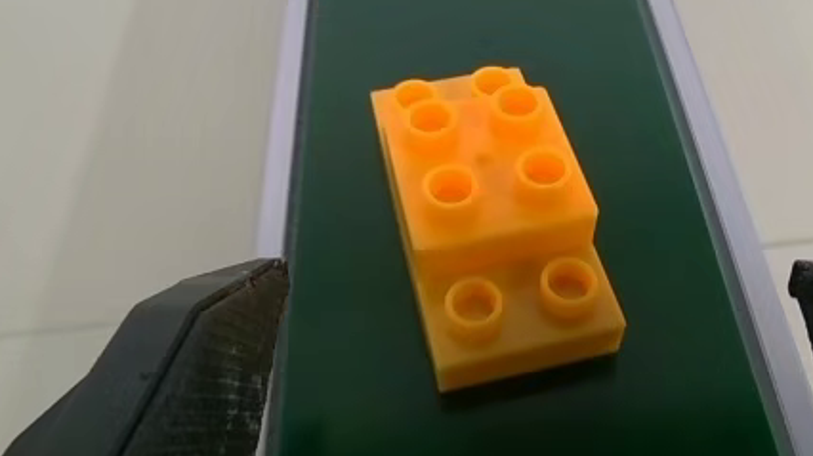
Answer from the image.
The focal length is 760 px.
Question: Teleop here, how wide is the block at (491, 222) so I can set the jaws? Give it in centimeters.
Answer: 2.9 centimeters

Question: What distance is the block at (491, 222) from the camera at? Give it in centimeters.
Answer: 11.3 centimeters

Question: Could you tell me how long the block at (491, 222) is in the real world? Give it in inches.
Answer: 2.0 inches

